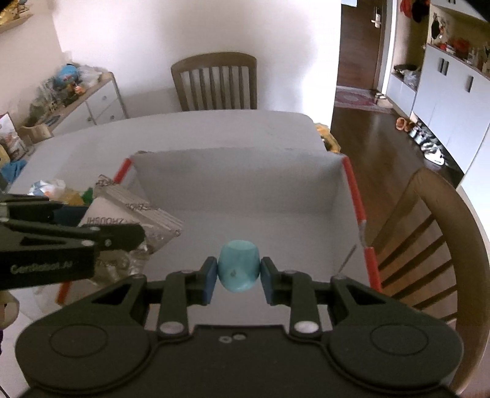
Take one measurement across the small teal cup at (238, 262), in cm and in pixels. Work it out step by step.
True size ≈ 3.3 cm
Opposite edges: (238, 240), (238, 291)
Size in the image = 291 - 240 = 51 px
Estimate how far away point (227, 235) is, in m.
0.315
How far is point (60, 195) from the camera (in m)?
0.396
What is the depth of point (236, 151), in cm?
26.3
